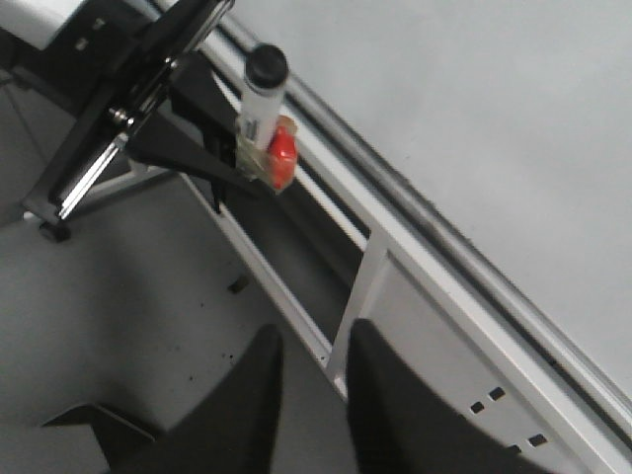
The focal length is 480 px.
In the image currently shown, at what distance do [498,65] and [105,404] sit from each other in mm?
1070

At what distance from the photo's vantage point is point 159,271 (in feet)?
4.08

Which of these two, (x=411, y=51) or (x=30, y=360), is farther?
(x=30, y=360)

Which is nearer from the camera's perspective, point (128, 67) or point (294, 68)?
point (128, 67)

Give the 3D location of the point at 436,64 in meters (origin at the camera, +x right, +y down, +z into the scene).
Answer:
(0.062, -0.086, 0.258)

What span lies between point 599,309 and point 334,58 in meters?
0.22

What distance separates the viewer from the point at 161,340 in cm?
114.0

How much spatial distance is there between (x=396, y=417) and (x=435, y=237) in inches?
9.74

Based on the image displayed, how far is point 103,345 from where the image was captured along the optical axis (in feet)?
3.66

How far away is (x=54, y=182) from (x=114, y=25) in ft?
0.26

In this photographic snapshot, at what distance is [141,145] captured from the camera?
0.772ft

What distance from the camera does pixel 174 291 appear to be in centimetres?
121.5

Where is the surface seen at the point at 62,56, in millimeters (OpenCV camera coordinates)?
(-123, -81, 233)

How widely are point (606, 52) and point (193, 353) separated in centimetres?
108.8

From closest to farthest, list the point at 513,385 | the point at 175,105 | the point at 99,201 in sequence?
the point at 175,105
the point at 513,385
the point at 99,201

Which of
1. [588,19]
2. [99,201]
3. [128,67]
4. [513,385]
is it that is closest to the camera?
[588,19]

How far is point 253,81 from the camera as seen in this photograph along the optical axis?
17.0 cm

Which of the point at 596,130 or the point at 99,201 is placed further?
the point at 99,201

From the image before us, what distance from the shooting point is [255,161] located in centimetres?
23.7

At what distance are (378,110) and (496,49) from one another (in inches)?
4.04

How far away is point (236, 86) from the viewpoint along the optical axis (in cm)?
48.3

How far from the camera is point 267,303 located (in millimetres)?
1216

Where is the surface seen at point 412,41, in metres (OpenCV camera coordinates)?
(0.051, -0.101, 0.266)
